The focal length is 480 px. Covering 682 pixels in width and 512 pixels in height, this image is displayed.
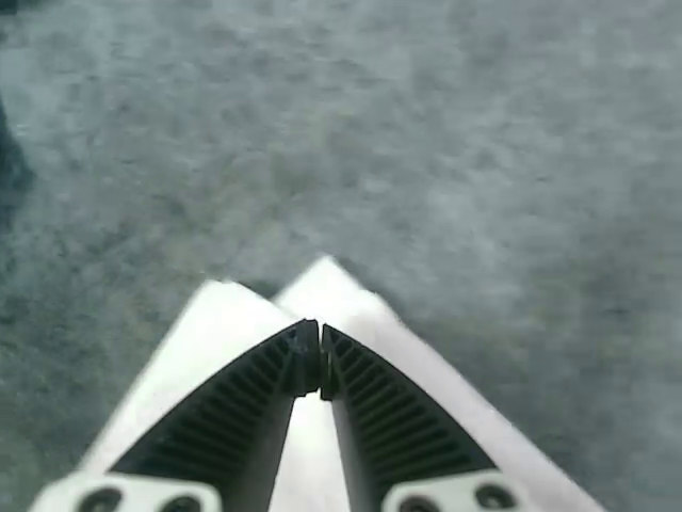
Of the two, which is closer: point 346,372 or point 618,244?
point 346,372

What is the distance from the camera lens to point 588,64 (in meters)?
0.167

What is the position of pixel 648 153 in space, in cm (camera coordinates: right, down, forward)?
(10.3, -3.6, 16.8)

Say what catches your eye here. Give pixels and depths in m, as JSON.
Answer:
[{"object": "white shirt", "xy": [356, 304], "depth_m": 0.160}]

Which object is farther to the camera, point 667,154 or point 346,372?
point 667,154

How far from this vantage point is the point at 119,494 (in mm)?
72

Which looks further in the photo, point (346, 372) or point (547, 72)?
point (547, 72)

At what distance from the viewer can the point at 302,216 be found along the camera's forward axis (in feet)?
0.528

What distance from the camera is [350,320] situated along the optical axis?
0.159 meters

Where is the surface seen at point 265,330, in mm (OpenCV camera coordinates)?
(-29, 25, 160)

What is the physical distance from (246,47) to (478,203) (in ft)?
0.308

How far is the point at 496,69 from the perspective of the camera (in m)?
0.165

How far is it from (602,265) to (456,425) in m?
0.104

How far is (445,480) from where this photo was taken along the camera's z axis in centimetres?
7.6

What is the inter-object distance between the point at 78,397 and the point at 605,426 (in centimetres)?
17.7

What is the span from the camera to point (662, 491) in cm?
16.7

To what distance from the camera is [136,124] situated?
0.159 meters

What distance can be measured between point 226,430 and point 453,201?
10.7 centimetres
